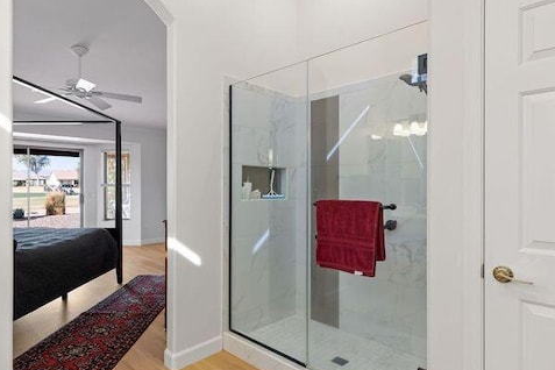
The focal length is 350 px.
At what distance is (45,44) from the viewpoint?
3739 mm

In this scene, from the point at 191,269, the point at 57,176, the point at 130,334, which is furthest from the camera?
the point at 57,176

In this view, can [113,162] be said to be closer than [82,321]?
No

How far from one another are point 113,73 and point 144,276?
287 centimetres

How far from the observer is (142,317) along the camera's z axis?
11.3 feet

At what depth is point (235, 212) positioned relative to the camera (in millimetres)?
2886

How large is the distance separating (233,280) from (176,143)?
1.20 m

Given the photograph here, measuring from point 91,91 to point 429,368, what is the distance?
4.16 metres

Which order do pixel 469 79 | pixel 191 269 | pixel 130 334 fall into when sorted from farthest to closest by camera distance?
pixel 130 334 > pixel 191 269 > pixel 469 79

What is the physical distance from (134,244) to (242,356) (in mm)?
5697

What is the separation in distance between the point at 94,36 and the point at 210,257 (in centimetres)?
265

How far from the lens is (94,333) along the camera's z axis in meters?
3.03

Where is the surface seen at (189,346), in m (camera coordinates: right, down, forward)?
(-0.65, 1.18, 2.53)

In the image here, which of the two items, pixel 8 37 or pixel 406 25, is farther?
pixel 406 25

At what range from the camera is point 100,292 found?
4.23 meters

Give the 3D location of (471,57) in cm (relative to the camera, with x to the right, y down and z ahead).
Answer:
(80, -53, 149)

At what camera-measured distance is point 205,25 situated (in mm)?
2667

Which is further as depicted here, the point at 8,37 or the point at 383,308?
the point at 383,308

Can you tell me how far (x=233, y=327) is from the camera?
110 inches

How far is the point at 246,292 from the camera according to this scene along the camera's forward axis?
2.91 meters

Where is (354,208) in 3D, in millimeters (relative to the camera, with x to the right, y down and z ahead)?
(490, 155, 2270)

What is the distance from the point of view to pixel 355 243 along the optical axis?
7.32ft

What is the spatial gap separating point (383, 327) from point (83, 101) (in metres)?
5.34
